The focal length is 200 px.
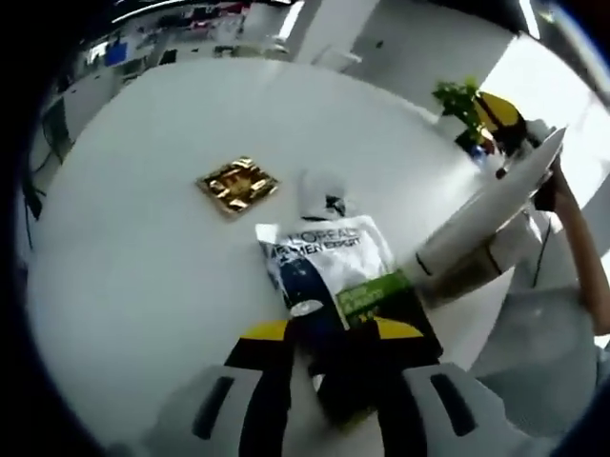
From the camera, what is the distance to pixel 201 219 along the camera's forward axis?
0.141 metres

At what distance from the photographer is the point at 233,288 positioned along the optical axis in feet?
0.401

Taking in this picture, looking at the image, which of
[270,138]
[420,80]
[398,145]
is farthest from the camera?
[420,80]

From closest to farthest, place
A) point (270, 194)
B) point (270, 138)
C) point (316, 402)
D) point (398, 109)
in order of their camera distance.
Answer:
point (316, 402) → point (270, 194) → point (270, 138) → point (398, 109)

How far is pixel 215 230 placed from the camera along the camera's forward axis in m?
0.140

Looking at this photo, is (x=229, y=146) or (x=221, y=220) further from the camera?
(x=229, y=146)

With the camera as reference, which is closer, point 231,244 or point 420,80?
point 231,244

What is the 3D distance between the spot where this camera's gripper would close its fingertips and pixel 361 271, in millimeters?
54

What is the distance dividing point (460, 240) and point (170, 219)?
0.729ft

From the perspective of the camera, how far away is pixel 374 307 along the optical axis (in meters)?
0.145

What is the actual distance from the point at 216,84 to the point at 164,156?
0.305 metres

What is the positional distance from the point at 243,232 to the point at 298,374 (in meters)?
0.110

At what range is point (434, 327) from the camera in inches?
6.10

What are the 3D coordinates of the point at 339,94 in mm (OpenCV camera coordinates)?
(44, -414, 492)

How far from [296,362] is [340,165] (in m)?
0.222

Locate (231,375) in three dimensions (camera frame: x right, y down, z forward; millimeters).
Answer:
(-36, 55, 58)

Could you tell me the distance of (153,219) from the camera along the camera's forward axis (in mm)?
123

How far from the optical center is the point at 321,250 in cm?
16.1

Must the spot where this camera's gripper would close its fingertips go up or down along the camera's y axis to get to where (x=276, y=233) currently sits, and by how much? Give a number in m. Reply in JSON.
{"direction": "up", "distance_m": 0.051}

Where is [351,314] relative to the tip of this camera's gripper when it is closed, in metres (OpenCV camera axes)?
(0.022, 0.007, 0.012)

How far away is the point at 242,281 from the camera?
0.128 m

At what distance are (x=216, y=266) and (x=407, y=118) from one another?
78.9 centimetres

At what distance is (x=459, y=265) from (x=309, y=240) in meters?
0.123

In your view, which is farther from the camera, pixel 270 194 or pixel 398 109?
pixel 398 109

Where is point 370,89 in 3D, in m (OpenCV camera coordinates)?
(0.228, -0.728, 0.799)

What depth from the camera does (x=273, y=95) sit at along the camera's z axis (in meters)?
0.335

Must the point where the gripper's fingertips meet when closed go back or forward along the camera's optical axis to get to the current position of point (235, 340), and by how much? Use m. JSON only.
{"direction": "back", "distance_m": 0.020}
